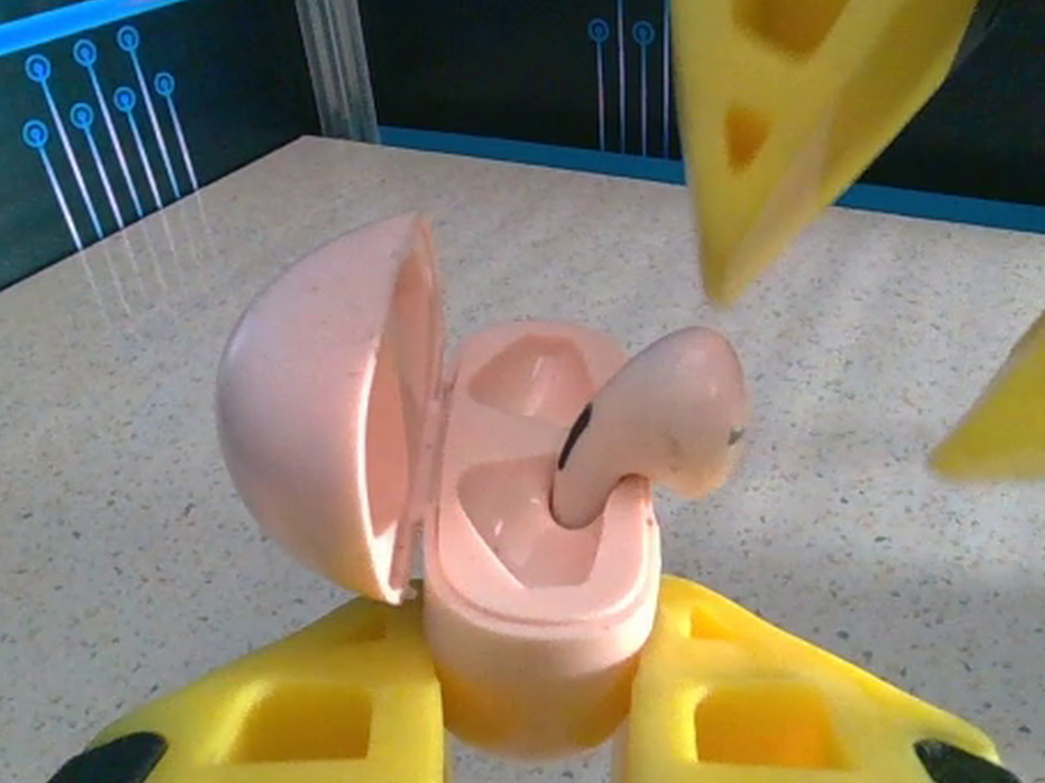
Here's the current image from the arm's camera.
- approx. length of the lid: 31 millimetres
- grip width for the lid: 20 millimetres
